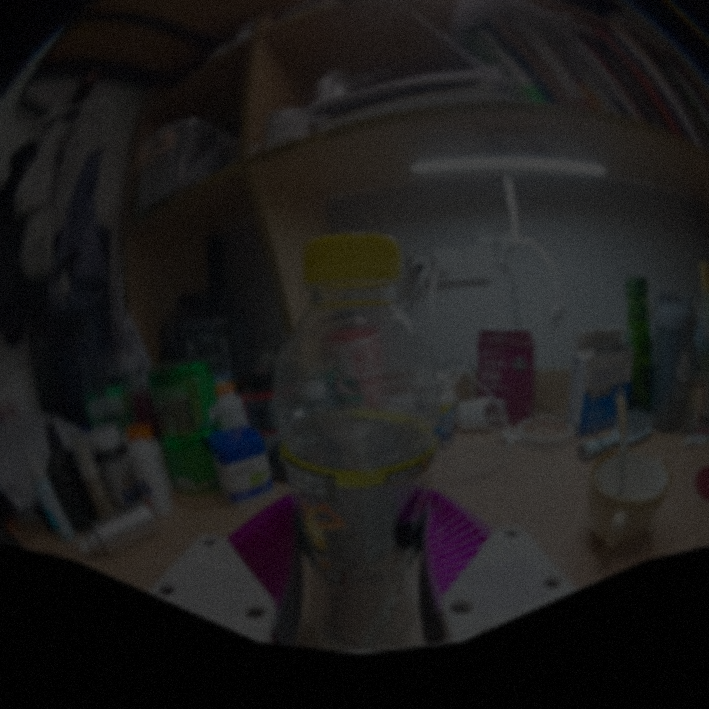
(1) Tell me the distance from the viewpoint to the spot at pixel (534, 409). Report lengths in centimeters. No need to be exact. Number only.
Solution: 54
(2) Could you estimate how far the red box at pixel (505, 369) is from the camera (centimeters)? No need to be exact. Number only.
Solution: 51
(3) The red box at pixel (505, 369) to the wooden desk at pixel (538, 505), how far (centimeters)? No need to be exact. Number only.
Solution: 27
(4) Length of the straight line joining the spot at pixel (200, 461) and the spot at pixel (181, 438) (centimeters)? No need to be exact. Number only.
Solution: 4
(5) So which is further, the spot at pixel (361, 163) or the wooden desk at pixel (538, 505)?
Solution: spot at pixel (361, 163)
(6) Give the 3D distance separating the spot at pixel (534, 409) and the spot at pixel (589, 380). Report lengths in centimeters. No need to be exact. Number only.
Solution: 17
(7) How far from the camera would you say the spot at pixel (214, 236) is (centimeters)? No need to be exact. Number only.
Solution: 87
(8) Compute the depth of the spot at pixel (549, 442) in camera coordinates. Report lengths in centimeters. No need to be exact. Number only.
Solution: 41
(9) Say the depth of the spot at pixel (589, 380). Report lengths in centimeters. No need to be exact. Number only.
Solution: 39
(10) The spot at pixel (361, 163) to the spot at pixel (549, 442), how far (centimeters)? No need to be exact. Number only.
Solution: 53
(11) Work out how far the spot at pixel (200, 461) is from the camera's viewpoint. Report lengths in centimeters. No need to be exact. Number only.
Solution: 37
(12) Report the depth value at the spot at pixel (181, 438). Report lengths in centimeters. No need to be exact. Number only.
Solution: 36
